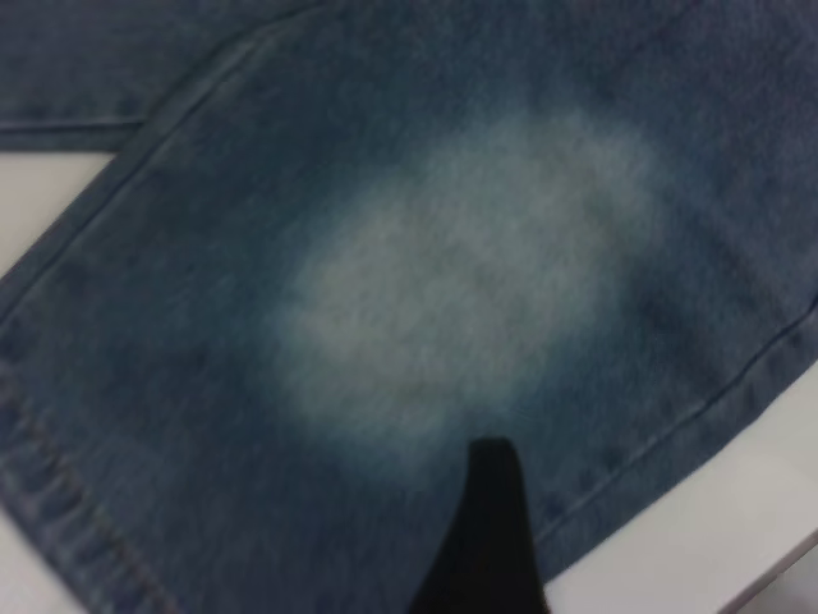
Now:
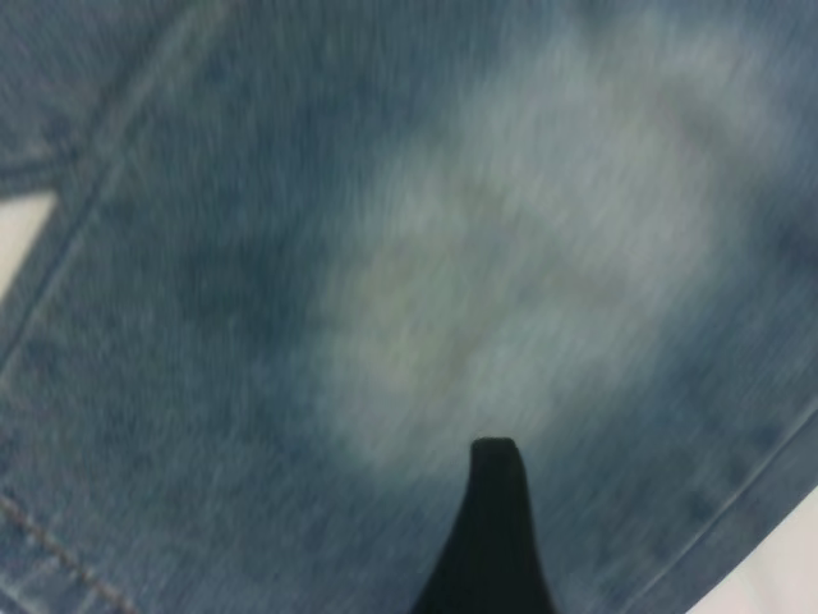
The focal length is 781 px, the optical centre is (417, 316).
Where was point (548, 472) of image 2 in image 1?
[445, 450]
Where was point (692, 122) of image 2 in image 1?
[594, 205]
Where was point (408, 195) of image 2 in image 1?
[377, 212]
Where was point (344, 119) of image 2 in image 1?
[340, 146]
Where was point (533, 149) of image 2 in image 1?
[477, 198]
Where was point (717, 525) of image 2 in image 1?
[568, 517]
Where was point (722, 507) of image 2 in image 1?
[574, 503]
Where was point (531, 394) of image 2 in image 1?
[442, 385]
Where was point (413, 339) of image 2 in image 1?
[359, 323]
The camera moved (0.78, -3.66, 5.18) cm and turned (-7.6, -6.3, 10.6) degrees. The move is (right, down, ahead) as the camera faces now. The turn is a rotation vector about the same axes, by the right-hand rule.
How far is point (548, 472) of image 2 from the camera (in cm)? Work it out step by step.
In image 1: (445, 450)
Lens distortion: small
Corrected for the turn = (445, 450) rotated by (7.6, 6.3, -10.6) degrees = (545, 331)
Parallax in y = 331 - 472 = -141 px
Pixels from centre = 331 - 316 = 15 px
Depth = (focal length · move down - pixels from centre · move ahead) / parallax = (781 · (-3.66) - 15 · 5.18) / (-141) = (-2858.46 - 77.7) / (-141) = -2936.16 / (-141) = 20.8 cm
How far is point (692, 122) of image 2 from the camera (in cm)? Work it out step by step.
In image 1: (594, 205)
Lens distortion: small
Corrected for the turn = (594, 205) rotated by (7.6, 6.3, -10.6) degrees = (659, 51)
Parallax in y = 51 - 122 = -71 px
Pixels from centre = 51 - 316 = -265 px
Depth = (focal length · move down - pixels from centre · move ahead) / parallax = (781 · (-3.66) - (-265) · 5.18) / (-71) = (-2858.46 - (-1372.7)) / (-71) = -1485.76 / (-71) = 20.9 cm
